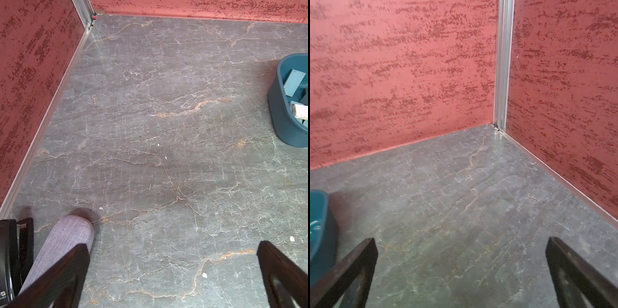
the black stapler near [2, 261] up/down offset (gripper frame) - Down: 13.5 cm
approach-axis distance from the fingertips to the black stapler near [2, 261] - 8.1 cm
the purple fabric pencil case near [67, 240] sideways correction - Left: 14.8 cm
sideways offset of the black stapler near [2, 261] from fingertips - Left: 22.4 cm
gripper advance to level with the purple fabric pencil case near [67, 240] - 10.2 cm
